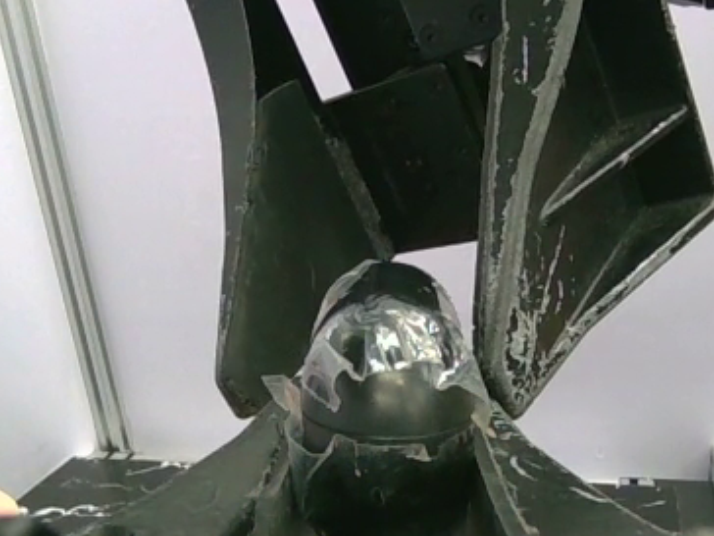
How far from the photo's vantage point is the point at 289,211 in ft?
0.634

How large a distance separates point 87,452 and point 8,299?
23.6 centimetres

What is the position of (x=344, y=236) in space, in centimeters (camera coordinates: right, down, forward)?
(-0.3, -0.8, 20.8)

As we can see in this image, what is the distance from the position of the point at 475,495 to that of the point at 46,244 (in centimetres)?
91.3

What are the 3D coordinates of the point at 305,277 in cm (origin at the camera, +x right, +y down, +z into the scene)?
(-1.3, 0.3, 19.4)

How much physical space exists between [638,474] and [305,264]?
738 mm

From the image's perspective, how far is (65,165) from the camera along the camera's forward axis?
0.918 m

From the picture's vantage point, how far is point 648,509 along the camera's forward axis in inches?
27.44

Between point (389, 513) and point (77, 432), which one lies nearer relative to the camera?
point (389, 513)

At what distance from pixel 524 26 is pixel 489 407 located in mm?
73

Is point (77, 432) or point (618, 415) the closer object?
point (618, 415)

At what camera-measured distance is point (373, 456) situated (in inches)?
3.63

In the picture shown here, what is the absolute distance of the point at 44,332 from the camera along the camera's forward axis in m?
0.919

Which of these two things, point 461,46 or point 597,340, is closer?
point 461,46

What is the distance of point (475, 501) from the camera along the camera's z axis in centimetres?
9.7

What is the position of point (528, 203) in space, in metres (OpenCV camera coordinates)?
(0.032, -0.012, 0.139)

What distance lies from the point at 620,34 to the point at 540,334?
2.75 inches

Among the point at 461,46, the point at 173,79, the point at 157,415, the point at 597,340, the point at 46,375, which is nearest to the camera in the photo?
the point at 461,46

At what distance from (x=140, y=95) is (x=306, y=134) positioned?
716 mm

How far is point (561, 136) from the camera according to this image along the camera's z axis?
6.01 inches

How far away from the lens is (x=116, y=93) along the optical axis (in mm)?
873

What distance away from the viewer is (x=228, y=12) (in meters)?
0.197

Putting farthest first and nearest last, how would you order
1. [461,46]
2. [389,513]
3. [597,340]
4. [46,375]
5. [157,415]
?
[157,415] → [46,375] → [597,340] → [461,46] → [389,513]
